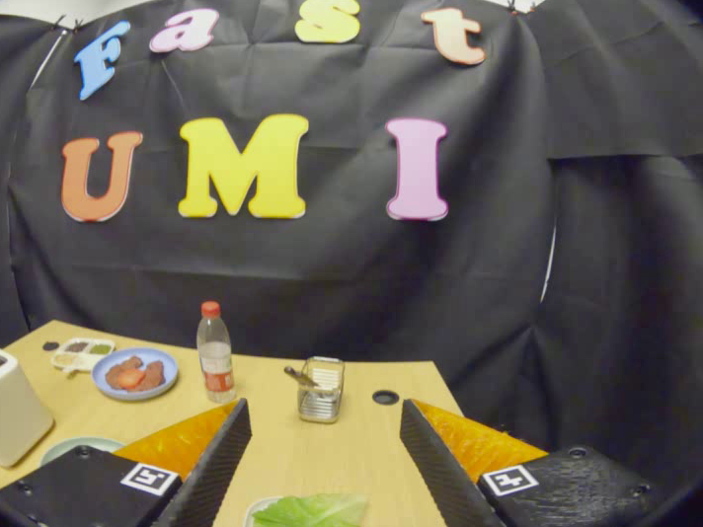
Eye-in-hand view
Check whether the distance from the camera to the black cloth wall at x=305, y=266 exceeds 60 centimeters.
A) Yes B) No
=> A
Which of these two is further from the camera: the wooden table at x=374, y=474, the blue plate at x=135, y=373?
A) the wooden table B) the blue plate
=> B
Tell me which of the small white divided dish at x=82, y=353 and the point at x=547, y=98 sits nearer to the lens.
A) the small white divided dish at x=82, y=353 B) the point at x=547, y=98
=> A
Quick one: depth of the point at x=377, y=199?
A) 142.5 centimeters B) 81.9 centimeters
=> B
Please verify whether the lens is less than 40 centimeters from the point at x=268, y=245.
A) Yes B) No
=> B
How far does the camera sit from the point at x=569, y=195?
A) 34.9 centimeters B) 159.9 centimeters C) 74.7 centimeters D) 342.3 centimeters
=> C
